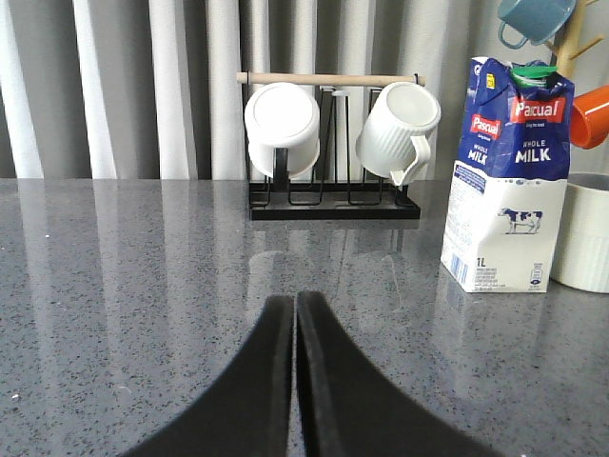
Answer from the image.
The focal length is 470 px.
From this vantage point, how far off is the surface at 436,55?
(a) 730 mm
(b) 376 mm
a
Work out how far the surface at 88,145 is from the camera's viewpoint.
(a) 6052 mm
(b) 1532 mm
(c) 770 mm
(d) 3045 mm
c
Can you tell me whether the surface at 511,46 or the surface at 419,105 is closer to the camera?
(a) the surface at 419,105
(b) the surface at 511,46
a
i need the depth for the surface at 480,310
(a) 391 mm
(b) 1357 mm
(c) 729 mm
a
